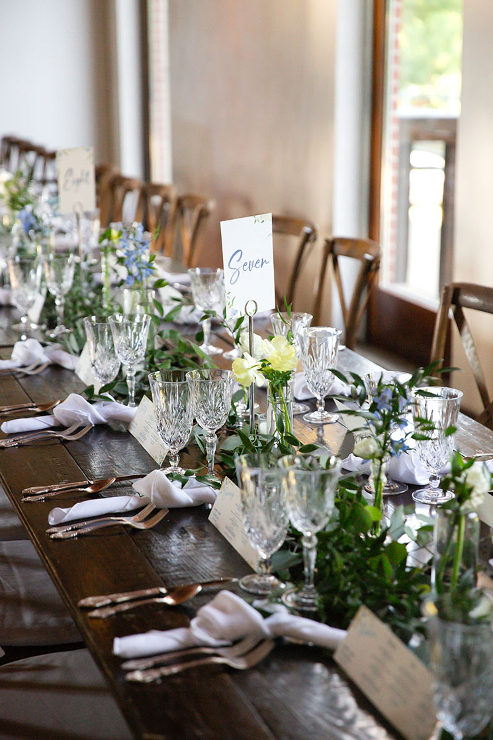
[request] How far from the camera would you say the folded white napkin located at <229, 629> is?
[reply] 1.54 meters
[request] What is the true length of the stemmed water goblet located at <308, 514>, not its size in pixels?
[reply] 0.18 meters
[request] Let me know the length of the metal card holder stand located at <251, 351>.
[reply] 0.20 meters
